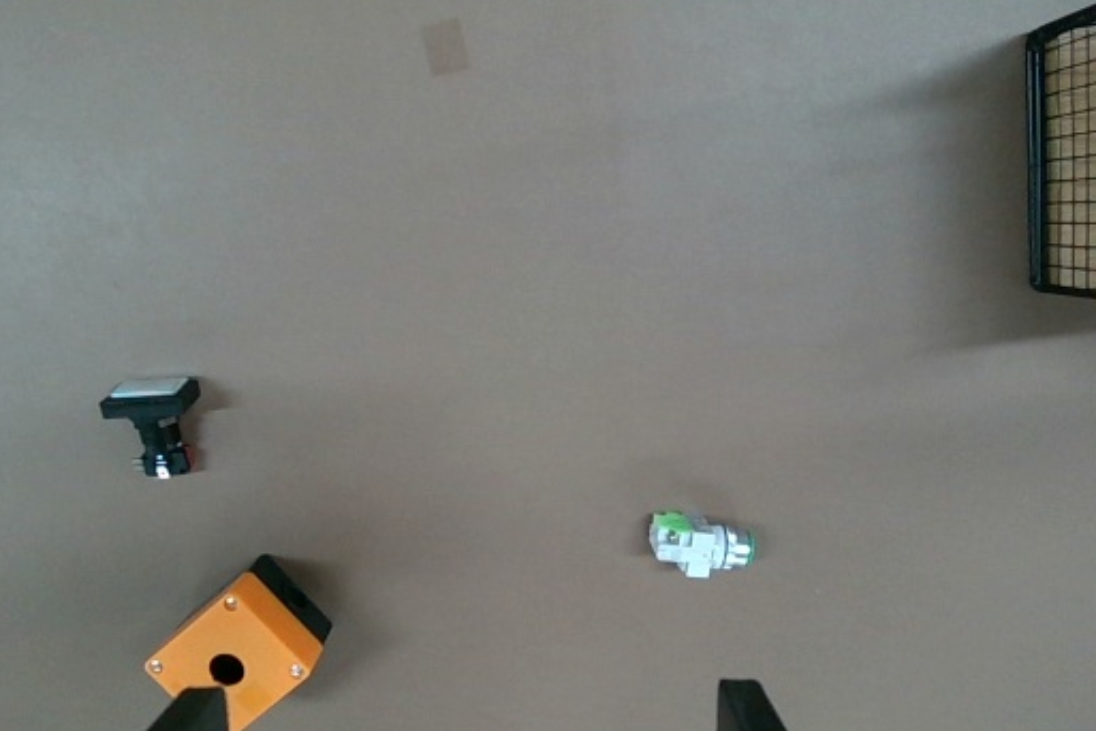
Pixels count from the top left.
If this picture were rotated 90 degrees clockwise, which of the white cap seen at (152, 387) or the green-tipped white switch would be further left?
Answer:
The green-tipped white switch
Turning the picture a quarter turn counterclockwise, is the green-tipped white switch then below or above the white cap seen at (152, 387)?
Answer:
Above
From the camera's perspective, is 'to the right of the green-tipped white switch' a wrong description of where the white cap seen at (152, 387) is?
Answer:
Yes
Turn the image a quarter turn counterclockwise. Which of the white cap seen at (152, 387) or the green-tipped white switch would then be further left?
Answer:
The white cap
